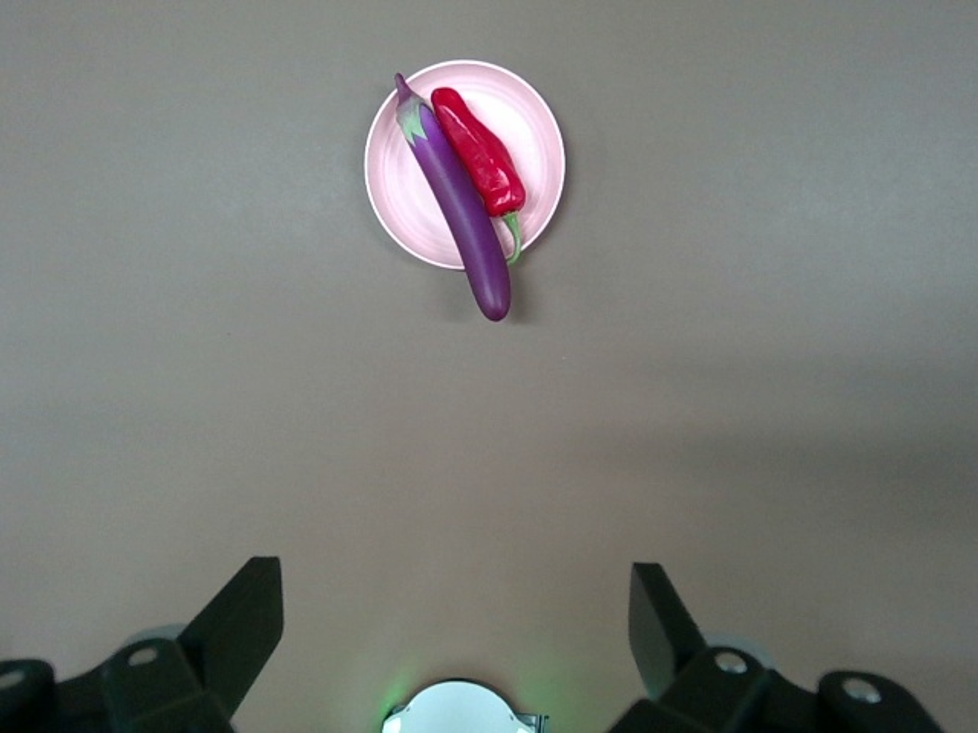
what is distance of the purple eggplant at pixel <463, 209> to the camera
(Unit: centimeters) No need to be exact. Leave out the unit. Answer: 55
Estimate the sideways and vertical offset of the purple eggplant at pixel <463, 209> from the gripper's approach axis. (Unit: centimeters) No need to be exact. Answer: 2 left and 18 up
